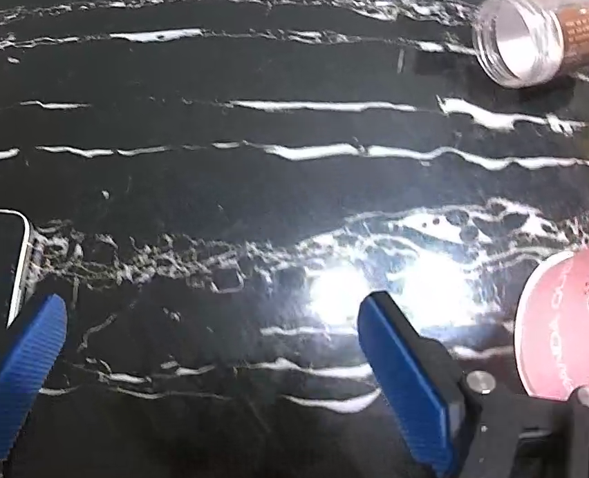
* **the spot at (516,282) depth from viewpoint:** 206 millimetres
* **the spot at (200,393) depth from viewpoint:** 173 millimetres
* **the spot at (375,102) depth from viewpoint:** 233 millimetres
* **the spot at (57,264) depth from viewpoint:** 182 millimetres
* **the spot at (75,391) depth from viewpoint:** 165 millimetres
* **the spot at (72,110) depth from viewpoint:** 211 millimetres
